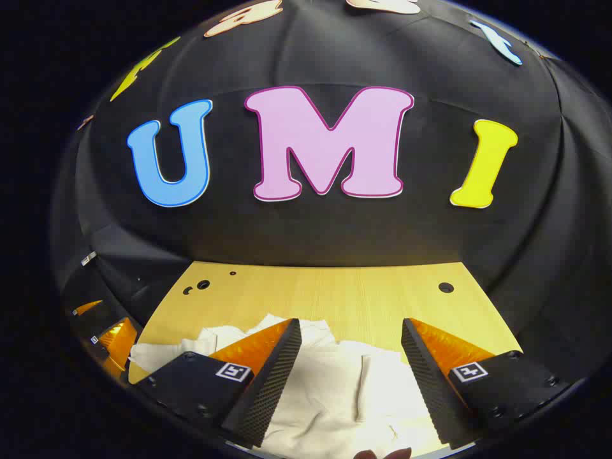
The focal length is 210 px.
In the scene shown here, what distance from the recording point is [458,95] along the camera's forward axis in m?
0.227

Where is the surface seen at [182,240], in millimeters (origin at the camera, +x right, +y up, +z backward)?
(-437, -37, -618)

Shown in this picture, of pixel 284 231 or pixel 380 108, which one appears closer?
pixel 380 108

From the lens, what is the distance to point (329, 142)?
1.154 ft

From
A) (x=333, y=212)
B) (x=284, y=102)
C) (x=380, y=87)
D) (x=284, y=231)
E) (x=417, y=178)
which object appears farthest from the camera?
(x=284, y=231)

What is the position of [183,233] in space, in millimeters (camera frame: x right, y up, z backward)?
(-417, -12, -600)

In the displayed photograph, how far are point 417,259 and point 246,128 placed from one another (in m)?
0.613

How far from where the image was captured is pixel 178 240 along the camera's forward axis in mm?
616

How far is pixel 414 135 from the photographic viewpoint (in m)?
0.315

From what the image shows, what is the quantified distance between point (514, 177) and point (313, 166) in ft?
1.655

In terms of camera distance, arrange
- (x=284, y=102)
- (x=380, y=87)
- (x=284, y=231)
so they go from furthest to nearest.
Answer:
(x=284, y=231) > (x=284, y=102) > (x=380, y=87)

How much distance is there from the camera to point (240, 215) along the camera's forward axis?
0.520 metres

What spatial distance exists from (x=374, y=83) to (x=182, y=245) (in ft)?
2.491

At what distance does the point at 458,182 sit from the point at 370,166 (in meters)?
0.218

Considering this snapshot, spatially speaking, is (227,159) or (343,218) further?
(343,218)

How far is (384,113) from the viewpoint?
11.60 inches

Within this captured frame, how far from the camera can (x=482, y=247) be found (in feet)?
1.563

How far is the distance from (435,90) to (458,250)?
0.527 m

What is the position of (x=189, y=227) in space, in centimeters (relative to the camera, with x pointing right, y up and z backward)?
(-37.9, 0.8, -58.2)

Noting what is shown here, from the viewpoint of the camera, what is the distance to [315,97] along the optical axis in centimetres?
29.5

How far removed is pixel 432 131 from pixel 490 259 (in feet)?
1.929

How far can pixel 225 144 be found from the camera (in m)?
0.381

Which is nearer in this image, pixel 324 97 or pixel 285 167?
pixel 324 97
